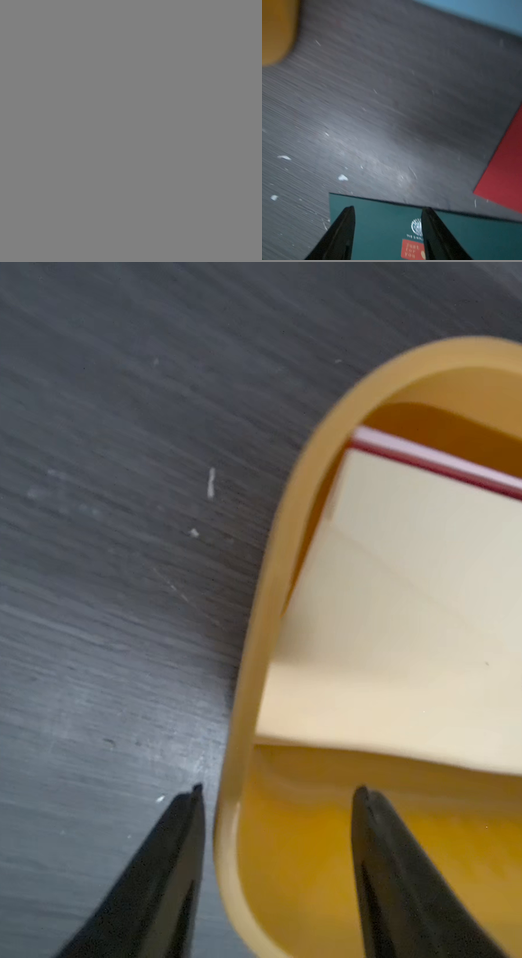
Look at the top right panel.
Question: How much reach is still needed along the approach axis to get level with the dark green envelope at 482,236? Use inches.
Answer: Approx. 1.1 in

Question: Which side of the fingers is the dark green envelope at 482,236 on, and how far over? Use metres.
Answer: Right 0.093 m

